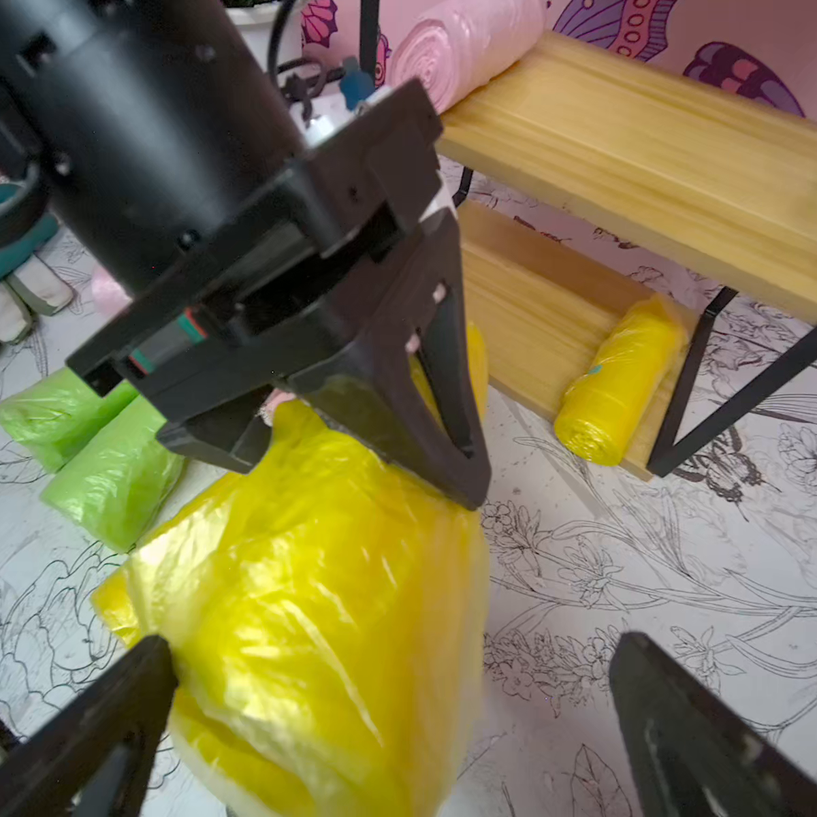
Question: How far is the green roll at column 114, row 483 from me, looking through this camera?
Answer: ~11.1 inches

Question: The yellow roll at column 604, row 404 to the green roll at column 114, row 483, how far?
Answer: ~13.1 inches

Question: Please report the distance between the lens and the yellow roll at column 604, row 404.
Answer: ~13.2 inches

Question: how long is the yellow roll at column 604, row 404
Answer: ~5.8 inches

